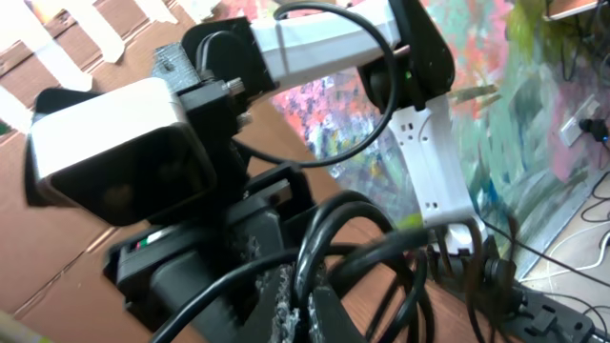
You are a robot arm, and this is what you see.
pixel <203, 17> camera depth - 75.5 cm
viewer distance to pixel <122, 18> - 70.8 cm
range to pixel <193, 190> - 12.7 cm
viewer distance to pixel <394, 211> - 104.7 cm
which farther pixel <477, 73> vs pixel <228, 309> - pixel <477, 73>
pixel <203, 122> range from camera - 12.1 cm
